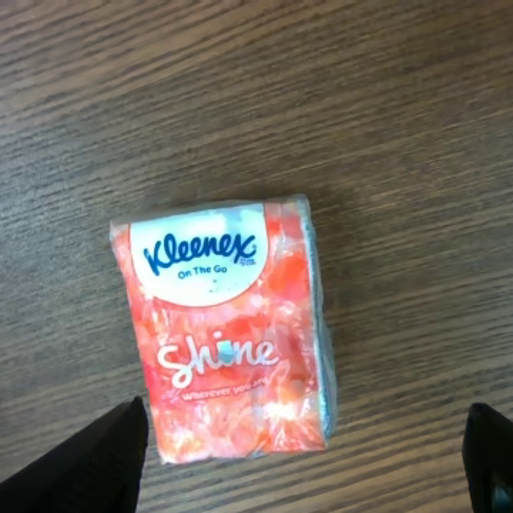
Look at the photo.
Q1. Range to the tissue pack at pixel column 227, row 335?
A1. approximately 12.7cm

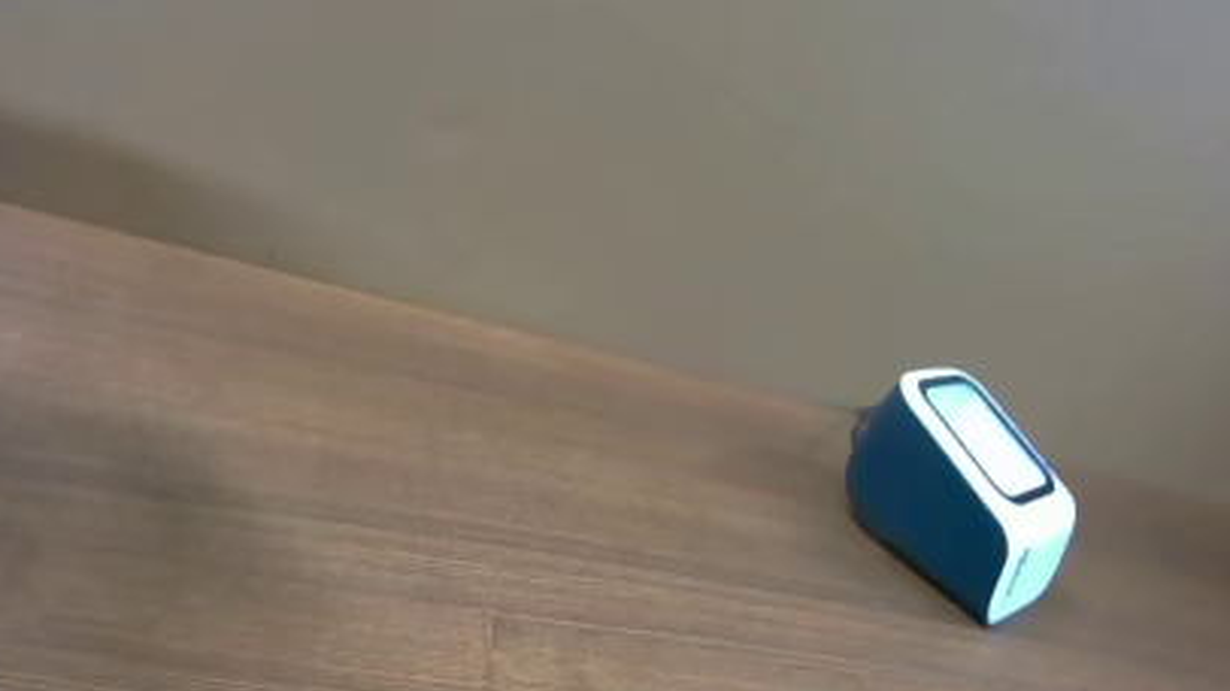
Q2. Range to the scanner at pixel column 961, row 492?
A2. approximately 49.9cm

